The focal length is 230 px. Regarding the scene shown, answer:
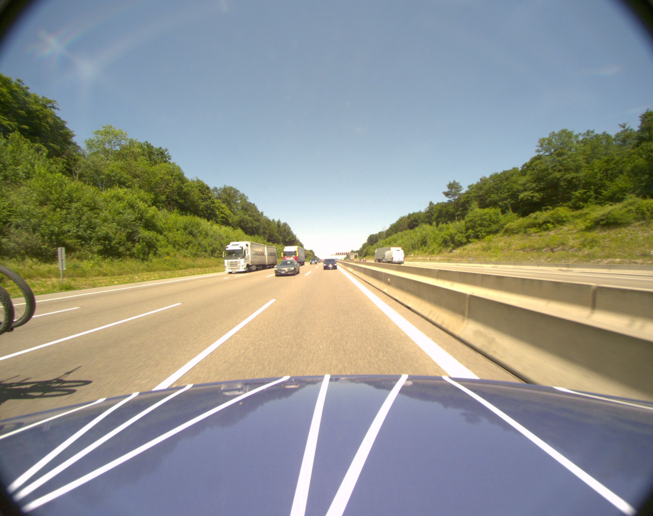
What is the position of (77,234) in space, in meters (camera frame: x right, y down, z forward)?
(-22.48, -2.36, 20.64)

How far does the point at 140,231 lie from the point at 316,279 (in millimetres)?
26038

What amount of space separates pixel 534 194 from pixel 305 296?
6361cm

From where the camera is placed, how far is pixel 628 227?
88.9ft

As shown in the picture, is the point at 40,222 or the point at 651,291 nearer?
the point at 651,291

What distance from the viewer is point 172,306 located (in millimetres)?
8773

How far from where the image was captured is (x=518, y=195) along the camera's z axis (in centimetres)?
6110

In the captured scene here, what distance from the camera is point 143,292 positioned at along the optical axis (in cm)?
1324

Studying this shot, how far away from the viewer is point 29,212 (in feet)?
59.6

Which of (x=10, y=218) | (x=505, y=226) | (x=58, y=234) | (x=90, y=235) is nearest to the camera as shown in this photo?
(x=10, y=218)

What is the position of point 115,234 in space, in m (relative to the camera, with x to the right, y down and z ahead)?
(-22.31, -2.70, 24.05)

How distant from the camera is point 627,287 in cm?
1140

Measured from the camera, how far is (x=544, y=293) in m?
5.10

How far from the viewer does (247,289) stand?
12929mm

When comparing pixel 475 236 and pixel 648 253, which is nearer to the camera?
pixel 648 253

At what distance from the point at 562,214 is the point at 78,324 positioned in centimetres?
5513

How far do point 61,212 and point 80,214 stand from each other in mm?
1452

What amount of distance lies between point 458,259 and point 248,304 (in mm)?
54549

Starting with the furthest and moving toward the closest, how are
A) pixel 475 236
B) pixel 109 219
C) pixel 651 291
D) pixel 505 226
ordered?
pixel 475 236 > pixel 505 226 > pixel 109 219 > pixel 651 291

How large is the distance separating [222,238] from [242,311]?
50331mm

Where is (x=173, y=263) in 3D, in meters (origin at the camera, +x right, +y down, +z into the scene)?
(-19.73, 0.40, 29.40)

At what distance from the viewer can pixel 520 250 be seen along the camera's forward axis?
38.5 metres

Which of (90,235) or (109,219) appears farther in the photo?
(109,219)
